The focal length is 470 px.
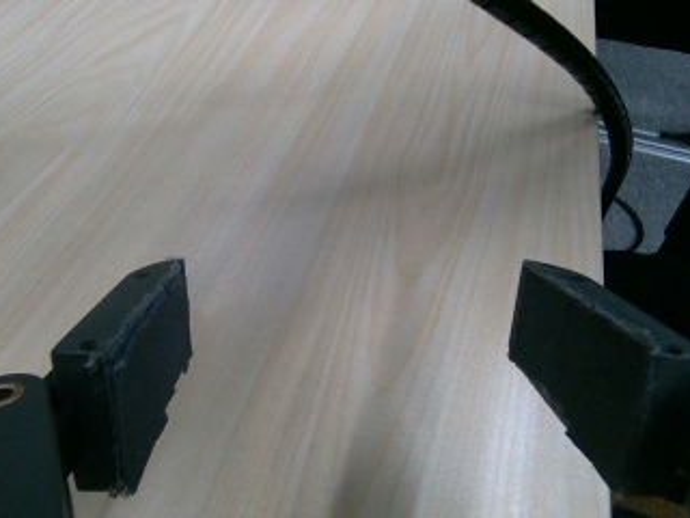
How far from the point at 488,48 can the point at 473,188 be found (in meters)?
0.116

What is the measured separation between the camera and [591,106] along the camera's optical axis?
9.73 inches

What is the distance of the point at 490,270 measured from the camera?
0.594 feet

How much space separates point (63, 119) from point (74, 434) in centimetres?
19.9

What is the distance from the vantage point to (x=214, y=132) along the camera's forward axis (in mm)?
215

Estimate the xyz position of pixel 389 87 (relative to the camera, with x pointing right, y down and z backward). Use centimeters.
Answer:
(2.2, -8.9, -24.4)

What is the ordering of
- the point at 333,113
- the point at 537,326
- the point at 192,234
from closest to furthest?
the point at 537,326, the point at 192,234, the point at 333,113

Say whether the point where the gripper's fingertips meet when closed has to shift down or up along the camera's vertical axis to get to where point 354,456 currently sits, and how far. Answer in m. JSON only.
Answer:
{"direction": "down", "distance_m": 0.050}

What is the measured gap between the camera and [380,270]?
0.177 meters

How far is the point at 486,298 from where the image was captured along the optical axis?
17.3 cm

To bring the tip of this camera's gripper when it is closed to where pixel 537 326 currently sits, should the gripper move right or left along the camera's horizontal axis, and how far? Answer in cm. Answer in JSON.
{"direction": "right", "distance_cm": 3.7}

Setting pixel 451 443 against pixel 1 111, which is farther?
pixel 1 111

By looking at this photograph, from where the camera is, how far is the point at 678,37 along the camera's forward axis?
3.920ft

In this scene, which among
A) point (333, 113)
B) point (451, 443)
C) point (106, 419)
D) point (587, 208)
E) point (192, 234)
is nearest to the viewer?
point (106, 419)

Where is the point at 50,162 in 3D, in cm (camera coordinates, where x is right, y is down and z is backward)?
(-12.9, -4.2, -19.6)

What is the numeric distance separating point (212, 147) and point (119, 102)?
0.059 m

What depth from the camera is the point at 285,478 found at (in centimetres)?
13.2

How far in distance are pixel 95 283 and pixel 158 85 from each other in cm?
12.0

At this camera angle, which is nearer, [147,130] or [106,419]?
[106,419]

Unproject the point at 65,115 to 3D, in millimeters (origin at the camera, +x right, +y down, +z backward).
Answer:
(-134, -69, -214)

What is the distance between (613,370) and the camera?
76 mm

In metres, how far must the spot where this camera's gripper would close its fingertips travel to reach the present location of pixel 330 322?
0.051

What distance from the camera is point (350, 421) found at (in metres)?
0.143

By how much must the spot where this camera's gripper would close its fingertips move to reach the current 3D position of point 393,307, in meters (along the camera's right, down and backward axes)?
(0.016, 0.010, -0.054)

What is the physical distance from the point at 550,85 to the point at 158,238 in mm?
215

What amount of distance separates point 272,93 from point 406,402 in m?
0.164

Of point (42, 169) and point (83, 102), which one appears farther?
point (83, 102)
